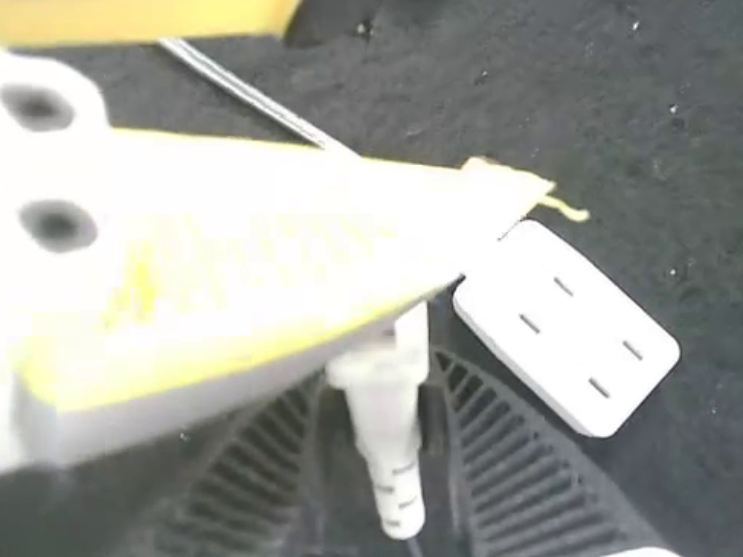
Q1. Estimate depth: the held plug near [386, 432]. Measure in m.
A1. 0.114

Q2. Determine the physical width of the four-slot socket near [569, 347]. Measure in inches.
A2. 1.2

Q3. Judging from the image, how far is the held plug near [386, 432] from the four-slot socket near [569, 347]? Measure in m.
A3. 0.058

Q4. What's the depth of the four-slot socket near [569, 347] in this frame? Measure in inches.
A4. 6.1

